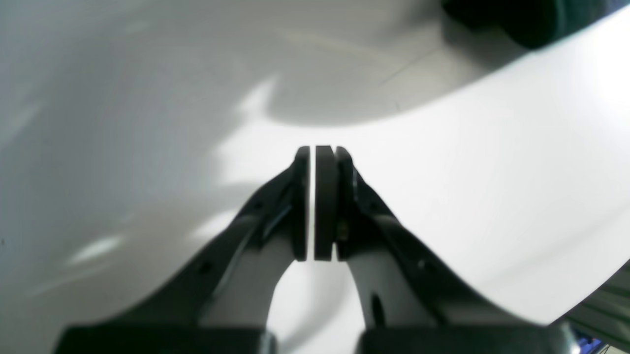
### I'm wondering how far point (252, 15) is from point (350, 332). (in cm) Use a full sentence.
Point (350, 332) and point (252, 15) are 19.5 cm apart.

### Point (139, 148) from point (314, 299), distance in cm? Use a full sentence.
The direct distance between point (139, 148) and point (314, 299) works out to 13.8 cm.

### Give the depth of point (330, 98) relative to the camera. (in cm) Use a full sentence.
By my estimate, point (330, 98) is 15.8 cm from the camera.

### Using depth, how far is point (496, 131) from point (432, 151) in cm? Use a full sentence.
Between point (496, 131) and point (432, 151), the distance is 4.1 cm.

### Is distance camera to point (350, 332) smaller than 11 cm?
no

### How far into the scene is point (432, 151), counting from the camera in cm? Use a full sentence.
Relative to the camera, point (432, 151) sits at a depth of 15.6 cm.

### what is distance of point (496, 131) to the camera
(in cm) Use a full sentence.
Point (496, 131) sits 15.8 cm from the camera.

### Point (139, 148) — depth in cm? Use a full sentence.
From the viewpoint of this photo, point (139, 148) is 16.0 cm away.

